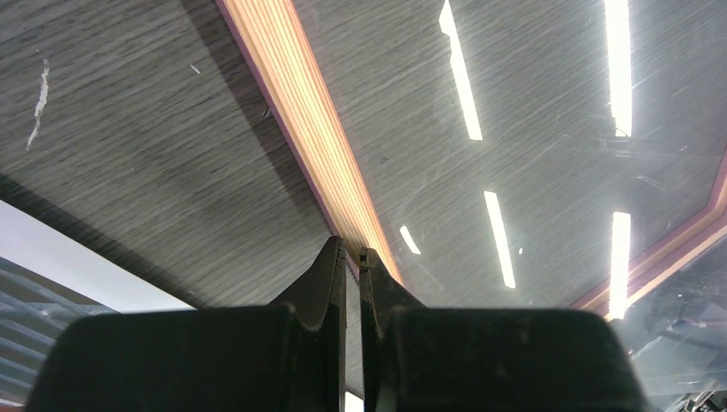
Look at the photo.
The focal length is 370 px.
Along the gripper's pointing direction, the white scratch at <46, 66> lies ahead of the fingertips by 10 mm.
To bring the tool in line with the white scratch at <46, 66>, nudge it left.
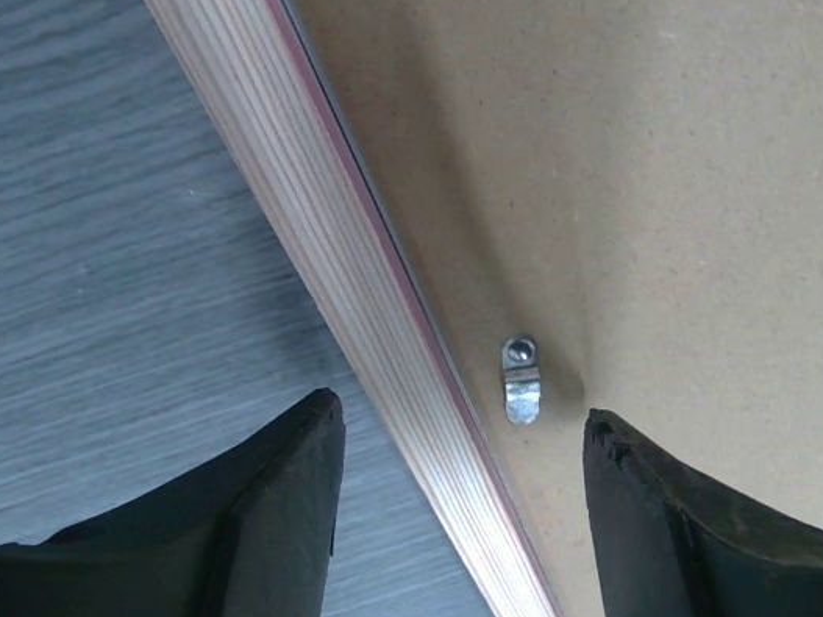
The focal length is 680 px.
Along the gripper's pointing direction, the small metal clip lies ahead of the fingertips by 12 mm.
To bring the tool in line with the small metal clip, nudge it right.
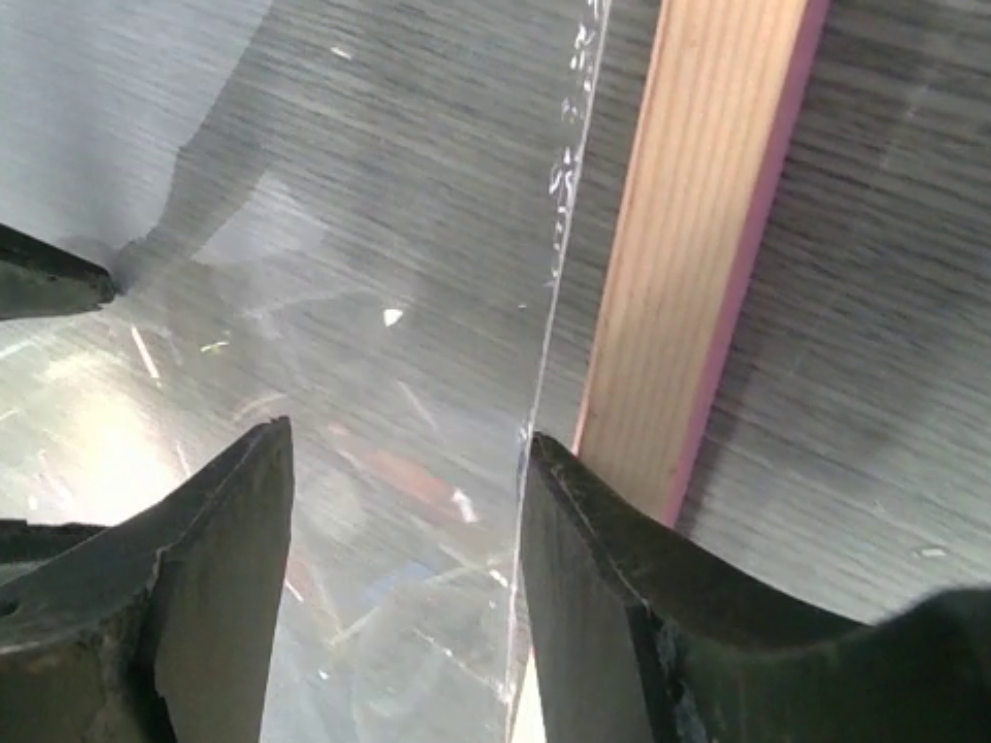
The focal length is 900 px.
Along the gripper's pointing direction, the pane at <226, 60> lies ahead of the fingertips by 69 mm.
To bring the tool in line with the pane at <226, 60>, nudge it left.
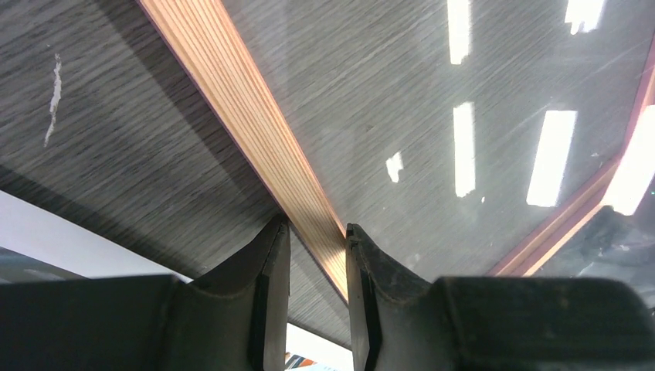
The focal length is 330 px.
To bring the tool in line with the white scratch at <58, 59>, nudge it left.
